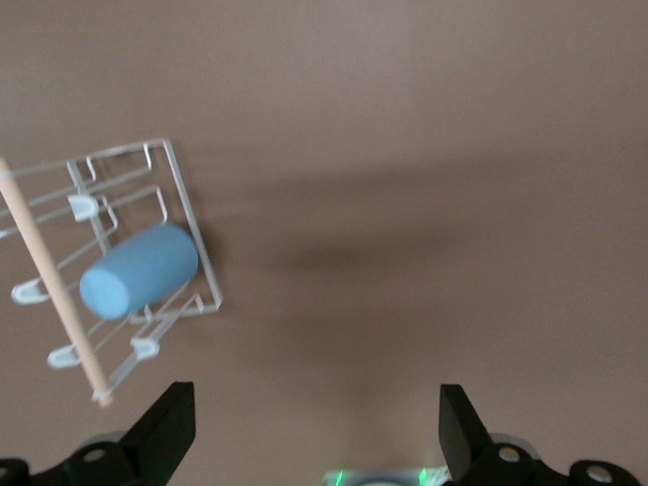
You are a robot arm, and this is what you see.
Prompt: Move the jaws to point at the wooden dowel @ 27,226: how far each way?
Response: left by 26.3 cm / up by 5.2 cm

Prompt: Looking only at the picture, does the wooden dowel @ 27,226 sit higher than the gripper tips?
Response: yes

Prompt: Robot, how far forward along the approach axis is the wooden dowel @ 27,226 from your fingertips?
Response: 19.2 cm

